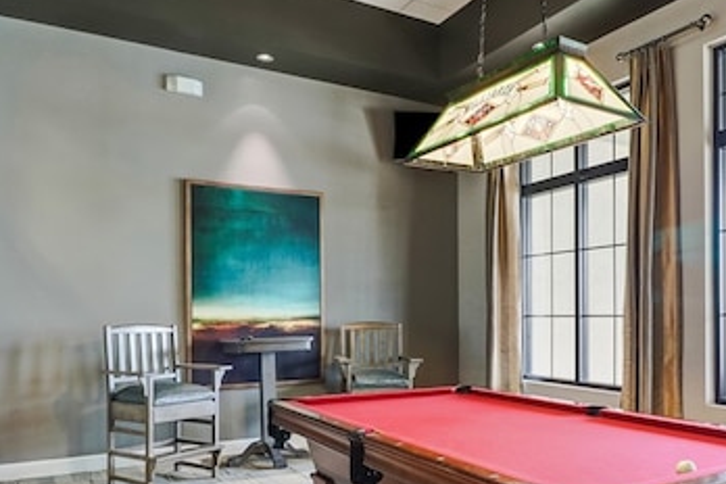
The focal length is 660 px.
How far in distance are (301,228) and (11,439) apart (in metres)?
2.65

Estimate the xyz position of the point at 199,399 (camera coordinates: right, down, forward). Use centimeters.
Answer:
(-111, 111, 468)

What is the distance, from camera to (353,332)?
19.4ft

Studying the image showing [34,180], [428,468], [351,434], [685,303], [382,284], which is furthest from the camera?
[382,284]

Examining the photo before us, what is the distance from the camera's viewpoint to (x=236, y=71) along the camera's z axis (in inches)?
232

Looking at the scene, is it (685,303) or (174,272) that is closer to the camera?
(685,303)

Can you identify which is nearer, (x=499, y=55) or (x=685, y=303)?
(x=685, y=303)

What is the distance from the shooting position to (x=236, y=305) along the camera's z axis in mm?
5620

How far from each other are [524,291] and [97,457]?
12.5ft

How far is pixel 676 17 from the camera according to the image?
4.39 metres

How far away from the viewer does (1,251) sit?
5066 millimetres

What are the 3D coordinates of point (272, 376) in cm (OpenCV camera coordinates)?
(-71, 109, 534)

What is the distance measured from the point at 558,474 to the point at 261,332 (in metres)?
4.20

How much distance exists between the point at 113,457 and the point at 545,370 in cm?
357

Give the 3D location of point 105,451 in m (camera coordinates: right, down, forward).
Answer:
(-1.89, 1.59, 5.12)

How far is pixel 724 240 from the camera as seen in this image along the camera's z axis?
4.02m

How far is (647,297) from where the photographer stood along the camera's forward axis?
423 cm

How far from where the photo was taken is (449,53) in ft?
19.6

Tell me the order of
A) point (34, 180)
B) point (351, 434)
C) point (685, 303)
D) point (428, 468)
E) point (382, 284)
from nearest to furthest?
point (428, 468) < point (351, 434) < point (685, 303) < point (34, 180) < point (382, 284)

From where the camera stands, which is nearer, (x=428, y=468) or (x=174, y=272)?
(x=428, y=468)

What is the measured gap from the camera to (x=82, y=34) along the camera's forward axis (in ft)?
17.8

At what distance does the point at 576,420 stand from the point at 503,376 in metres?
3.30

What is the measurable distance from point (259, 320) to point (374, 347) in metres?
1.04
